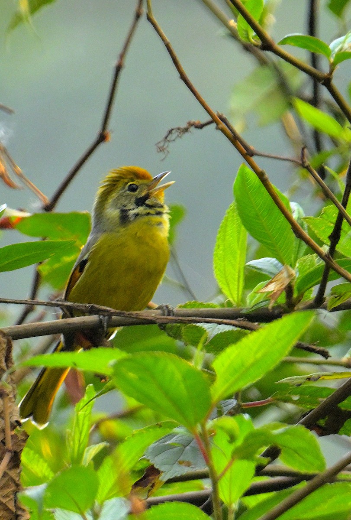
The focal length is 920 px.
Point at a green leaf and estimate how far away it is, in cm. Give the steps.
Location: (78, 359)
Endpoints: (20, 364), (124, 355)
Apparent span = √((124 - 20)² + (364 - 355)²) = 104 px
Real span ≈ 5.1 cm
Distance = focal length × real span / apparent span = 920 × 5.1 / 104 = 45.1 cm
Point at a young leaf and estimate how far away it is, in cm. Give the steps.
Location: (231, 255)
Endpoints: (232, 301), (233, 202)
Apparent span = √((233 - 232)² + (301 - 202)²) = 99 px
Real span ≈ 6.2 cm
Distance = focal length × real span / apparent span = 920 × 6.2 / 99 = 57.6 cm
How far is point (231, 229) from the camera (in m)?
0.584
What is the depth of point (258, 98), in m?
0.748
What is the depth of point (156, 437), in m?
0.502
